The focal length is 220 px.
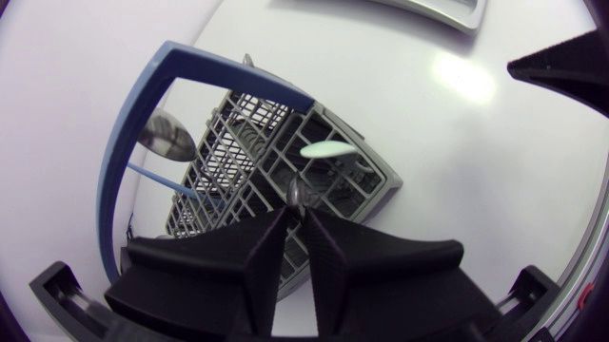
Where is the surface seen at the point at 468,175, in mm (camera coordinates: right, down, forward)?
(169, 20, 160)

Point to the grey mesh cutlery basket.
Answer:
(372, 185)

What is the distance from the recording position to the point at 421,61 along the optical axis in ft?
0.648

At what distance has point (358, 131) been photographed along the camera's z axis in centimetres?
23.3

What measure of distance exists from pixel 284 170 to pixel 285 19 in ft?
1.013

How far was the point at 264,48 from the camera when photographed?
0.339 m

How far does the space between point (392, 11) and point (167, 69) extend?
0.283m

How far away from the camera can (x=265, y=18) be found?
355 millimetres

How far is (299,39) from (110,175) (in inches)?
12.17

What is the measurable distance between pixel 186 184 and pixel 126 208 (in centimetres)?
74.7

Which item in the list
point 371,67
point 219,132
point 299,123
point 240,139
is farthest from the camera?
point 371,67

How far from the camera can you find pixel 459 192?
0.538ft

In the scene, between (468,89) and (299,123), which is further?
(468,89)

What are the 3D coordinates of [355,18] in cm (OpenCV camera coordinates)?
(8.3, -19.1, 24.9)

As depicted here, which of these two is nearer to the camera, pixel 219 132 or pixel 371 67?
pixel 219 132

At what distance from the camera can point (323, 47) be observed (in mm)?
272

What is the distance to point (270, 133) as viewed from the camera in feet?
0.470

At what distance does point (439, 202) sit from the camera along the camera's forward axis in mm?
174

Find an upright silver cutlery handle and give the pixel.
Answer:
(295, 194)
